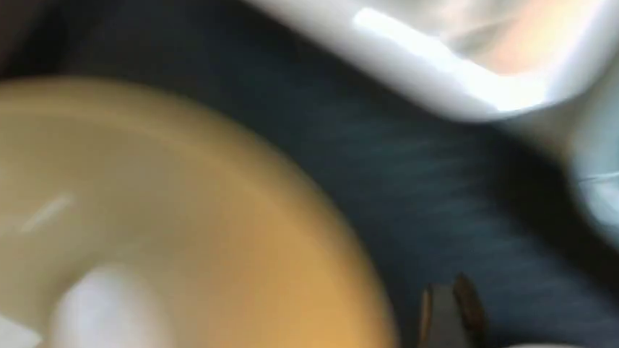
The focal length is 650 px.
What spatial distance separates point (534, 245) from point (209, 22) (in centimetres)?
18.9

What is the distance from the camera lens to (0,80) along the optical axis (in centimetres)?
32.1

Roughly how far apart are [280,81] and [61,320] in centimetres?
15.2

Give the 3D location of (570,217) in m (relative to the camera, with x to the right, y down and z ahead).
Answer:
(0.126, 0.021, 0.308)

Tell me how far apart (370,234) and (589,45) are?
138mm

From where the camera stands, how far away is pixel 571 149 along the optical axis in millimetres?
305

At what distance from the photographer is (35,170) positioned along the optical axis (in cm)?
27.5

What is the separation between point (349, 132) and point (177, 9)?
0.328 feet

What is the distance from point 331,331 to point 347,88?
11.4cm

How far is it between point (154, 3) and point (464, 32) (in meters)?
0.146

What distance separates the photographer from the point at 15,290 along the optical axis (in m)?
0.309

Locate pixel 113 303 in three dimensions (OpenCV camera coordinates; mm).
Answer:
(-92, 61, 319)

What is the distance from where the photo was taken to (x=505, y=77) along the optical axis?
22.1 centimetres

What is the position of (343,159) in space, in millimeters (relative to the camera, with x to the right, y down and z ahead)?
(16, -7, 315)

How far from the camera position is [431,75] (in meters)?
0.226

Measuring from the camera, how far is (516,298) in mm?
313

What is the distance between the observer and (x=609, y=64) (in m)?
0.305

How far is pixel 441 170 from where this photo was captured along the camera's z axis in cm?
31.2
